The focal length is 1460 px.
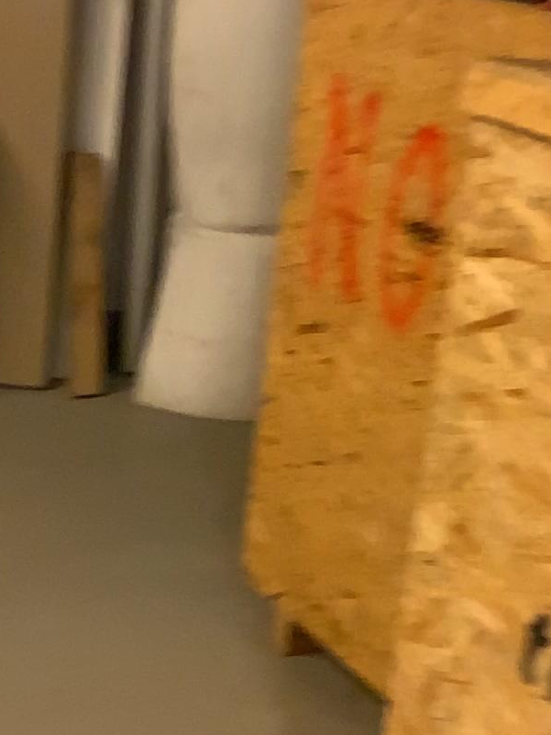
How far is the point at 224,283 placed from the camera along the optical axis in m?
4.40

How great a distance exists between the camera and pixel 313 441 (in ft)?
9.54

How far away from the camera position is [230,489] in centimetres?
398

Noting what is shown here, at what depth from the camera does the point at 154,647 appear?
3.13 m

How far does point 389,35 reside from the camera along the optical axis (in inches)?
103

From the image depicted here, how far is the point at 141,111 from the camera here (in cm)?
467

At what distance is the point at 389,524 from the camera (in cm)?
272

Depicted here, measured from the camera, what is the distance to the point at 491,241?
1711 mm

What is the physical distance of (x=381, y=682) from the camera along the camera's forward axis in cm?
278

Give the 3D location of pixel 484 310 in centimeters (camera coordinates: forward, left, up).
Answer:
(173, -25, 7)
